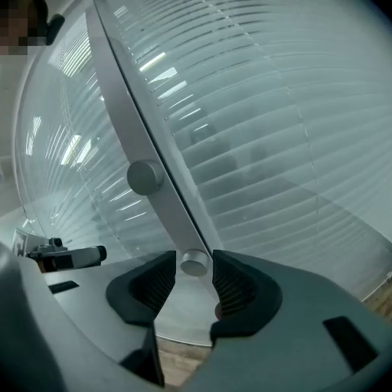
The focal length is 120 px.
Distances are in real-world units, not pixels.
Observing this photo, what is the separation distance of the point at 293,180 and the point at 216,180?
3.22 inches

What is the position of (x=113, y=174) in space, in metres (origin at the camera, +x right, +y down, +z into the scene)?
(-0.118, -0.030, 0.143)

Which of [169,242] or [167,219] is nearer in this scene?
[167,219]

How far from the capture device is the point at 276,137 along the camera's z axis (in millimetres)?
88

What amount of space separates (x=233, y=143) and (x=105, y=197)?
0.198m

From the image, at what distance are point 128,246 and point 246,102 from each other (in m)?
0.266

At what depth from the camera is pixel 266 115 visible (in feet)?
0.267

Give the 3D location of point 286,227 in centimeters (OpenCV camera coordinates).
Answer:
(11.0, 3.9, 11.7)

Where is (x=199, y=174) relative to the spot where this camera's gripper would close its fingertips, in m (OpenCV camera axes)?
(0.013, -0.073, 0.010)

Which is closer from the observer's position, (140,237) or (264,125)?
(264,125)

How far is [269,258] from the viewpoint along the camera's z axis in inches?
5.52

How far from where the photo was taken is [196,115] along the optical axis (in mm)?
95

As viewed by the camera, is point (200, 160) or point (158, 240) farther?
point (158, 240)

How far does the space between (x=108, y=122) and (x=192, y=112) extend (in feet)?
0.395

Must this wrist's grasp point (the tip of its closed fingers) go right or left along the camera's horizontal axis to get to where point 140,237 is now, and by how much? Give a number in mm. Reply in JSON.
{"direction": "left", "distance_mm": 83}

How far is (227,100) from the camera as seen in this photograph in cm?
8.4

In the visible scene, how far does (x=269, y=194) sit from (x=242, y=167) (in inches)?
1.63

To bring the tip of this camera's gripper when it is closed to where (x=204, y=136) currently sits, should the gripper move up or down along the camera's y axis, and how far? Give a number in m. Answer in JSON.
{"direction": "up", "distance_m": 0.108}

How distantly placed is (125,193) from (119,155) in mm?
54

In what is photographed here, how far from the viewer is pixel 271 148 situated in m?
0.093

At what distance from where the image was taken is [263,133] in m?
0.089

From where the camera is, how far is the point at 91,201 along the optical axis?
0.551ft

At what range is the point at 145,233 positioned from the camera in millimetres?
168

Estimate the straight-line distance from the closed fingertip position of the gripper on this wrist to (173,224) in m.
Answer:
0.028

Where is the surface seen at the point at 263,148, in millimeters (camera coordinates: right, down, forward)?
(63, -44, 95)
